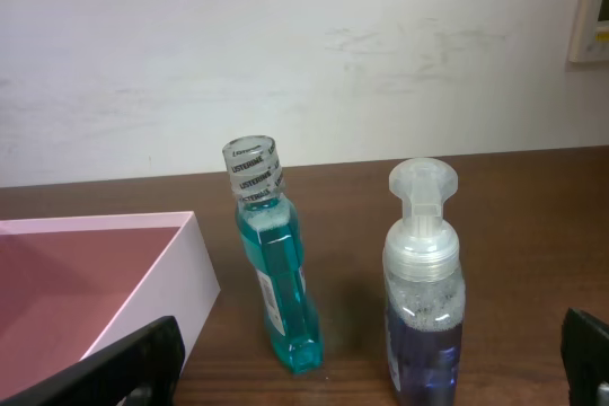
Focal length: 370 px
[INFO] the teal bottle at [271, 271] measured width: 3.4 centimeters
[INFO] measured depth of the teal bottle at [271, 271]: 22.5 centimeters
